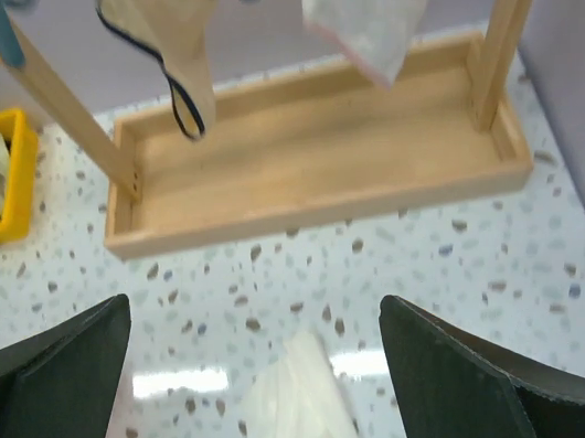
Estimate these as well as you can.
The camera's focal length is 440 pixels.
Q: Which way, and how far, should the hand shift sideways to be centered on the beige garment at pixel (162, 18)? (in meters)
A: 0.086 m to the left
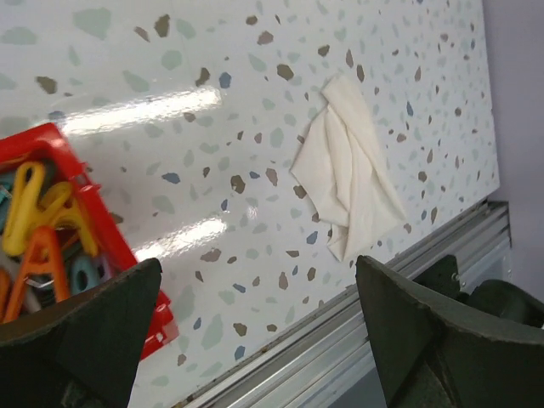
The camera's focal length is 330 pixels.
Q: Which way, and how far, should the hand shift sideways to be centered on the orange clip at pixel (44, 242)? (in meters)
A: 0.136 m to the left
